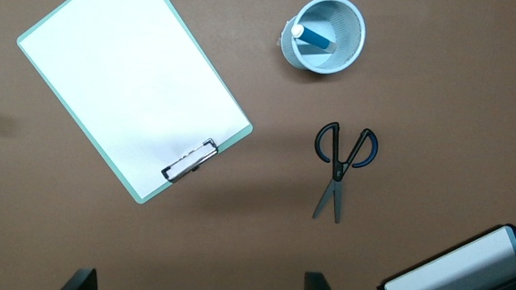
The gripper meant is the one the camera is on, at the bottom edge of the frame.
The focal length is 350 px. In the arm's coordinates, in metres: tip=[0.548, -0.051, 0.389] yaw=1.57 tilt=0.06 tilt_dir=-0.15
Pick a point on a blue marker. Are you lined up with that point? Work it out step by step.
Blue marker: pixel (302, 33)
Going straight down, the gripper lands at: (219, 147)
Gap right in the image ≈ 0.100 m
Gap up in the image ≈ 0.152 m
Image right, in the arm's axes = (cos(yaw), sin(yaw)) = (cos(1.57), sin(1.57)) = (0.001, 1.000)
Image up, in the arm's axes = (-sin(yaw), cos(yaw)) = (-1.000, 0.001)
Move = gap right · image right + gap up · image up = 0.100 · (0.001, 1.000) + 0.152 · (-1.000, 0.001) = (-0.152, 0.100) m
New position = tip + move = (0.548, -0.051) + (-0.152, 0.100) = (0.396, 0.049) m
Length of the move = √((-0.152)² + 0.100²) = 0.182 m
Lined up (within 0.02 m)? 0.182 ≥ 0.02, so no
